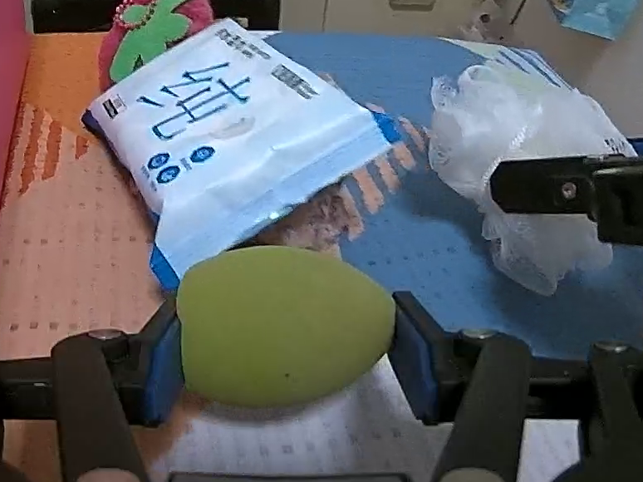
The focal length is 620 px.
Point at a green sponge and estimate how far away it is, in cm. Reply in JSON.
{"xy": [282, 322], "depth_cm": 13.2}
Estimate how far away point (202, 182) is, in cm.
18.7
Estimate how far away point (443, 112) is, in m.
0.218
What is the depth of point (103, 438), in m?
0.069
